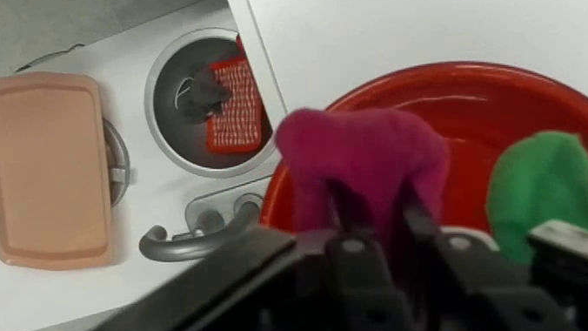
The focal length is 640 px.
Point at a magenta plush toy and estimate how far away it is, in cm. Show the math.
Pixel: (368, 146)
Opposite edges: (291, 178), (446, 178)
Apparent size = 446 − 291 = 155 px
Physical size ≈ 4.2 cm
Depth = focal length × physical size / apparent size = 640 × 4.2 / 155 = 17.3 cm
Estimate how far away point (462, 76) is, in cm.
24.5
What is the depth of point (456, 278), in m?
0.115
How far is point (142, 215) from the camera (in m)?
0.746
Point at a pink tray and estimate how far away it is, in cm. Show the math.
Pixel: (50, 172)
Opposite edges: (39, 73), (58, 270)
Apparent size = √((58 − 39)² + (270 − 73)²) = 198 px
Physical size ≈ 23.0 cm
Depth = focal length × physical size / apparent size = 640 × 23.0 / 198 = 74.3 cm
